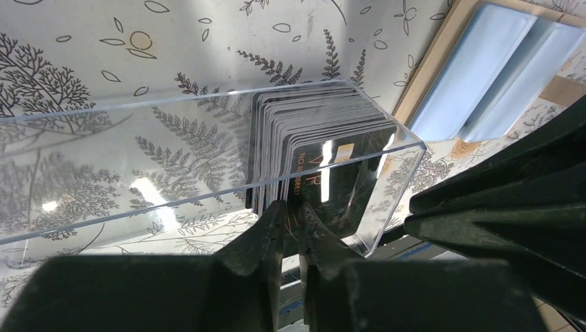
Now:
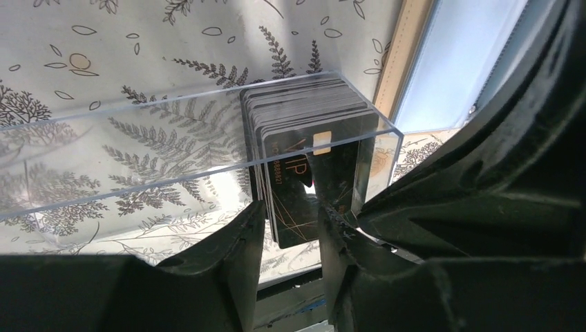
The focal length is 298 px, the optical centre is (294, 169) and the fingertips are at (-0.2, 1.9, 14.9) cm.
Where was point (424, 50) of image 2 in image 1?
[448, 70]
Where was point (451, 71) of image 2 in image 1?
[461, 90]
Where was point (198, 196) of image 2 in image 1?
[218, 196]
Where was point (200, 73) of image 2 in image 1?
[258, 68]
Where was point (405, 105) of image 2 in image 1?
[421, 116]
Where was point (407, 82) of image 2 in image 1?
[428, 97]
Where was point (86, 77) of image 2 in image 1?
[142, 58]
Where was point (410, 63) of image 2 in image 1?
[434, 80]
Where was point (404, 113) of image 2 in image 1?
[419, 123]
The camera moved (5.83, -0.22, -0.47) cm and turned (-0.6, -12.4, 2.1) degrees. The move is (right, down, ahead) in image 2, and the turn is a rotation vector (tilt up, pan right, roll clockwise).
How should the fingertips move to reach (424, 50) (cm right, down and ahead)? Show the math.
Match in image 1: (448, 70)
Lens distortion: small
Corrected for the turn = (448, 70) rotated by (0.6, 12.4, -2.1) degrees = (538, 43)
Shift in x = 538 - 424 = 114 px
Pixels from centre = 538 - 294 = 244 px
Depth = (focal length * move right - pixels from centre * move ahead) / shift = (298 * 5.83 - 244 * (-0.47)) / 114 = (1737.34 - (-114.68)) / 114 = 1852.02 / 114 = 16.2 cm
Right of the camera = (x - centre x) * depth / focal length = (424 - 294) * 16.2 / 298 = 7.1 cm
Down from the camera = (y - centre y) * depth / focal length = (50 - 169) * 16.2 / 298 = -6.5 cm
From the fingertips = (right, down, depth) - fingertips = (7.1, -6.5, 16.2) - (-0.2, 1.9, 14.9) = (7.3, -8.4, 1.3) cm
Would closing now pinch that exact spot? no
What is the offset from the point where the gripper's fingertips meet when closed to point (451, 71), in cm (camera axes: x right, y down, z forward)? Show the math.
Match in image 1: (461, 90)
Lens distortion: small
Corrected for the turn = (461, 90) rotated by (0.6, 12.4, -2.1) degrees = (556, 65)
Shift in x = 556 - 451 = 105 px
Pixels from centre = 556 - 294 = 262 px
Depth = (focal length * move right - pixels from centre * move ahead) / shift = (298 * 5.83 - 262 * (-0.47)) / 105 = (1737.34 - (-123.14)) / 105 = 1860.48 / 105 = 17.7 cm
Right of the camera = (x - centre x) * depth / focal length = (451 - 294) * 17.7 / 298 = 9.3 cm
Down from the camera = (y - centre y) * depth / focal length = (71 - 169) * 17.7 / 298 = -5.8 cm
From the fingertips = (right, down, depth) - fingertips = (9.3, -5.8, 17.7) - (-0.2, 1.9, 14.9) = (9.5, -7.7, 2.8) cm
Would closing now pinch that exact spot? no
